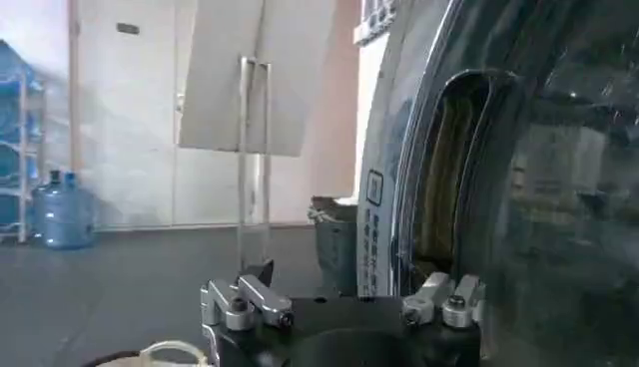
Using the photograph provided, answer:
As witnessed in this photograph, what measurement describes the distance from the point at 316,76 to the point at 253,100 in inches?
14.22

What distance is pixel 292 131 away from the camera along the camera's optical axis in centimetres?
164.7

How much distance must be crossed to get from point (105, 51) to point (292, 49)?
7.349ft

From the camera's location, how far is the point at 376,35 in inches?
70.94

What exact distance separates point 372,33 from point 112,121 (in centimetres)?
241.1

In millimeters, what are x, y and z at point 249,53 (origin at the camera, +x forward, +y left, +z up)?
(1356, 304, 565)

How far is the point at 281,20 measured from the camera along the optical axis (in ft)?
4.54

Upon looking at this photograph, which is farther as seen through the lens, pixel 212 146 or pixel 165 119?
pixel 165 119

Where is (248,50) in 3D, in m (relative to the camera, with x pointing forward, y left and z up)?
(1.347, 0.306, 0.574)

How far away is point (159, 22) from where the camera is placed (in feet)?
9.60

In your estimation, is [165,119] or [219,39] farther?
[165,119]

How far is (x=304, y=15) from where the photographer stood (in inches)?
56.71

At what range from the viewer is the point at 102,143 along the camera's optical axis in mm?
2846

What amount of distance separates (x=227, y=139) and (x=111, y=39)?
2.23 m

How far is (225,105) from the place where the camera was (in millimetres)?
1371

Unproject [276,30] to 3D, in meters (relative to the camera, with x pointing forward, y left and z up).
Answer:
(1.390, 0.196, 0.678)

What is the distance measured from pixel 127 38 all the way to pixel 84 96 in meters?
0.63

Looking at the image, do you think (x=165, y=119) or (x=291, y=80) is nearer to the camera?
(x=291, y=80)

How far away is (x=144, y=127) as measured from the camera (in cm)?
297.3

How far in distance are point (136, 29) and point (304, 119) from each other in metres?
2.23

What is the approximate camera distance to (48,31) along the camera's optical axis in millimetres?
2576
